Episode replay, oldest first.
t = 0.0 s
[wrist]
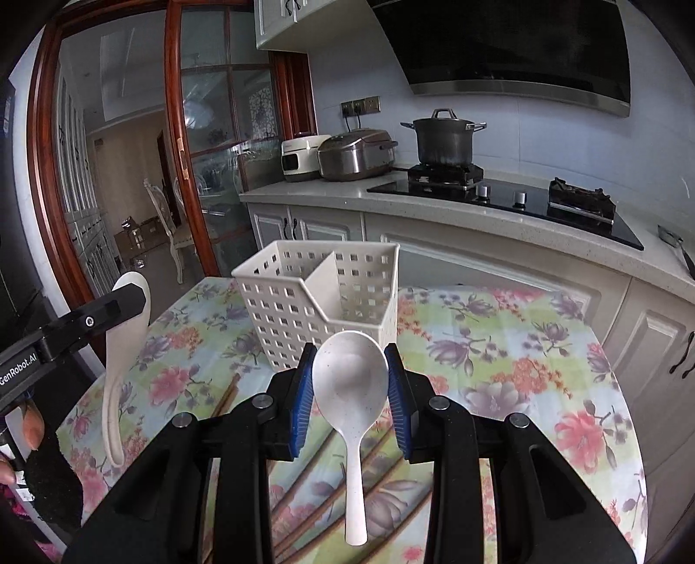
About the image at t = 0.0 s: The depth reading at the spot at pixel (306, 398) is 94 millimeters.
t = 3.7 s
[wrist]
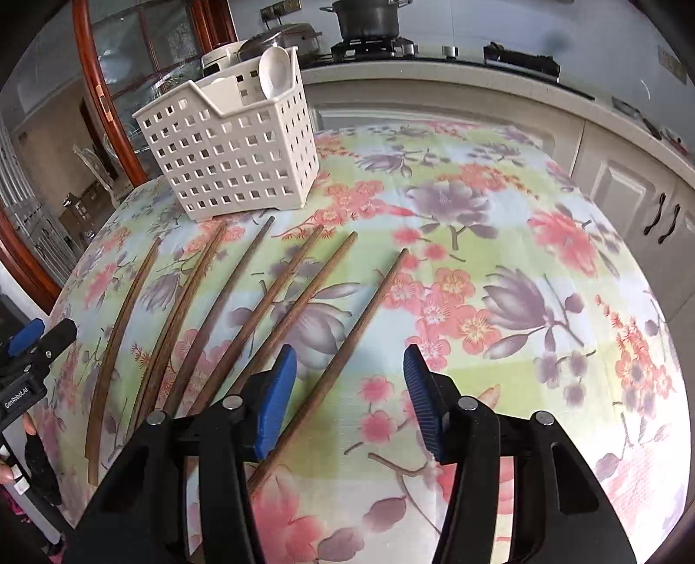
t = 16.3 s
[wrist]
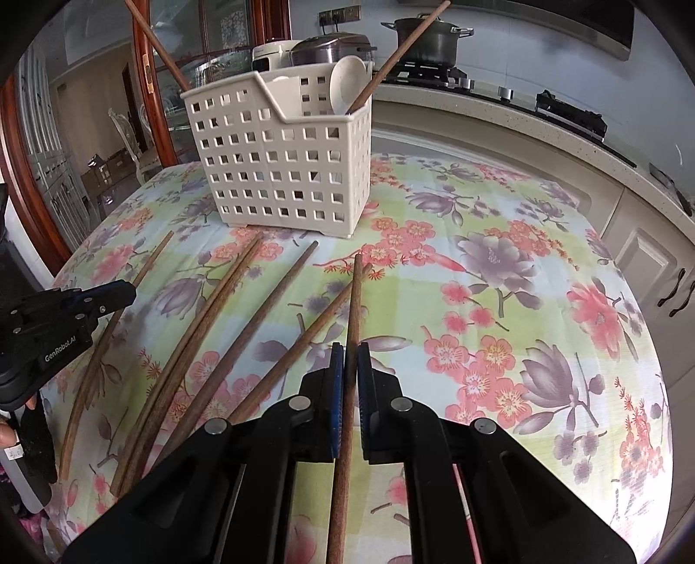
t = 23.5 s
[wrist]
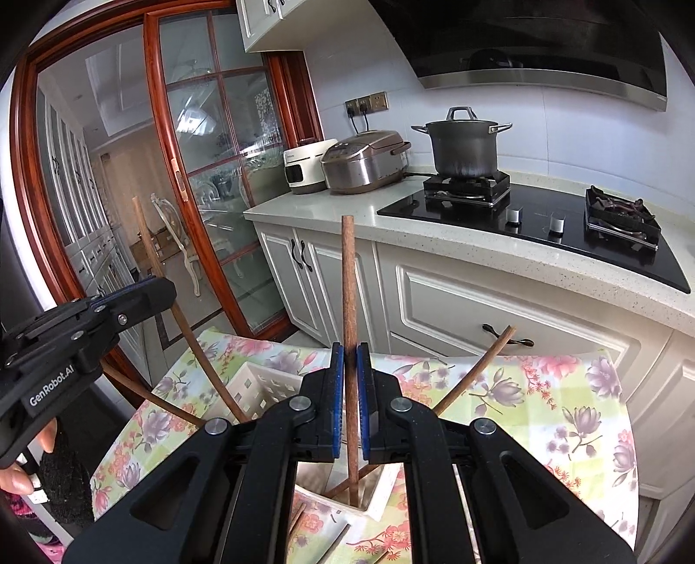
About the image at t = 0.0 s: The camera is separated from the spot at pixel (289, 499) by 179 millimeters.
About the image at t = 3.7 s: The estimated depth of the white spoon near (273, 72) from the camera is 186 millimeters.
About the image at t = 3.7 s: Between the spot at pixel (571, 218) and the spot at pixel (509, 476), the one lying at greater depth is the spot at pixel (571, 218).
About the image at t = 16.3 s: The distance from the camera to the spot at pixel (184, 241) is 248 millimeters.
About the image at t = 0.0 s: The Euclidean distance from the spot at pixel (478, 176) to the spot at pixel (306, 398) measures 926 millimeters.
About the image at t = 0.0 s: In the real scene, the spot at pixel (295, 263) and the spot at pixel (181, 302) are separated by 375 millimeters, point to point.
